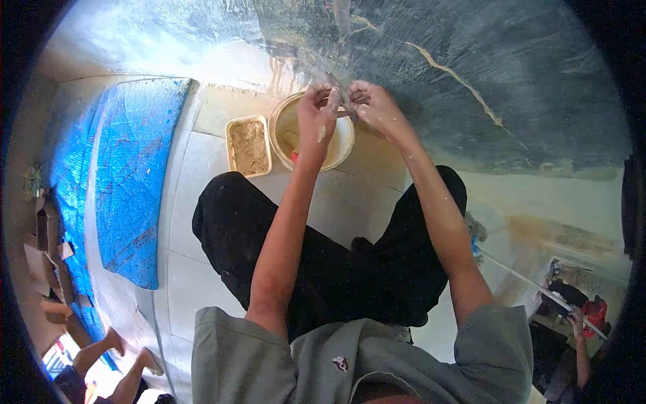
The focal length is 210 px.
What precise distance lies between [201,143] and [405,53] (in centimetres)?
58.6

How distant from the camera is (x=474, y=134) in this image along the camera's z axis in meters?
0.370

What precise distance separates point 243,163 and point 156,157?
0.306 meters

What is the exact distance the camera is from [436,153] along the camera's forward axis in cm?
53.5

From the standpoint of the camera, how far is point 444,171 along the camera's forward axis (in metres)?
0.364

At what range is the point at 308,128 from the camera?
28.7cm

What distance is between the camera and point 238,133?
1.768 ft

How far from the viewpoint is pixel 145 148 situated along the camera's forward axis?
1.558 ft

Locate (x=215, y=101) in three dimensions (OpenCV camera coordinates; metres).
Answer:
(-0.330, -0.331, 0.533)

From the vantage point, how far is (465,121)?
0.343 m

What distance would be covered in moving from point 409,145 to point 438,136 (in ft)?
0.917

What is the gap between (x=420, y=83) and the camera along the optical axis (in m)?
0.295

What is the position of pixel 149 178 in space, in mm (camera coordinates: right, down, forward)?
(-549, -91, 492)

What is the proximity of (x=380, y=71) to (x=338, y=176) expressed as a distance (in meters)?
0.394

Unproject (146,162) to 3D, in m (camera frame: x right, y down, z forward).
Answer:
(-0.560, -0.141, 0.480)

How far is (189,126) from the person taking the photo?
1.718ft
